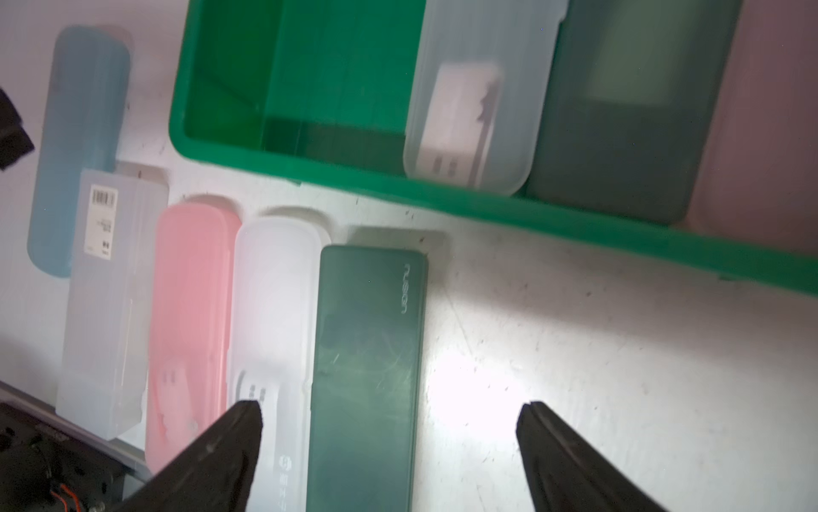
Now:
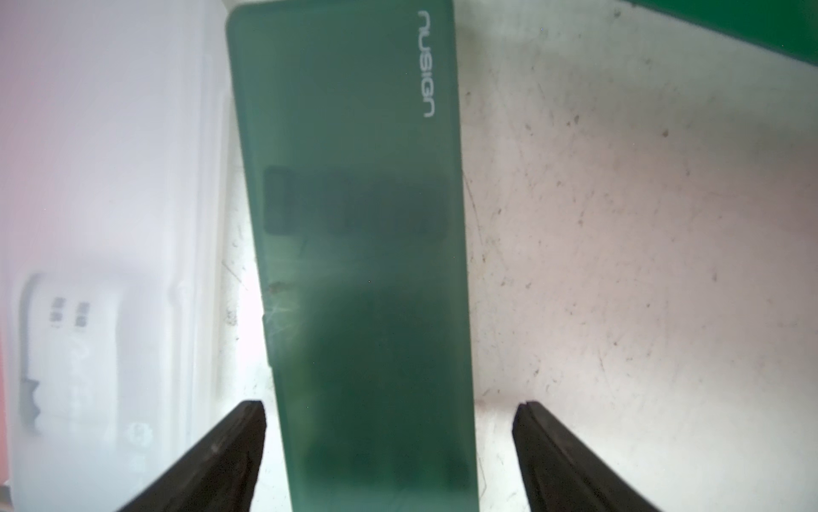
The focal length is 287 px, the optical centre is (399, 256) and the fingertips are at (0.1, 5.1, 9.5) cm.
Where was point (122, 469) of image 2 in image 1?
[276, 482]
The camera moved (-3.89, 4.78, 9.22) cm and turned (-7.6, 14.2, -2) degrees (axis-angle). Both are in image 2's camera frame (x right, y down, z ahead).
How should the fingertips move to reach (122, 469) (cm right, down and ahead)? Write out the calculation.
Match in image 1: (276, 482)
Lens distortion: small
Corrected for the turn = (276, 482) rotated by (7.6, -14.2, 2) degrees = (189, 448)
Shift in x = 189 - 122 = 67 px
Pixels from centre = 189 - 399 = -210 px
Depth = (focal length * move right - pixels from centre * move ahead) / shift = (287 * (-3.89) - (-210) * 9.22) / 67 = (-1116.43 - (-1936.2)) / 67 = 819.77 / 67 = 12.2 cm
Right of the camera ~ -11.8 cm
Down from the camera ~ 8.5 cm
From the fingertips = (right, down, depth) - fingertips = (-11.8, 8.5, 12.2) - (0.1, 5.1, 9.5) = (-11.9, 3.4, 2.7) cm
Would closing now pinch that exact spot? no
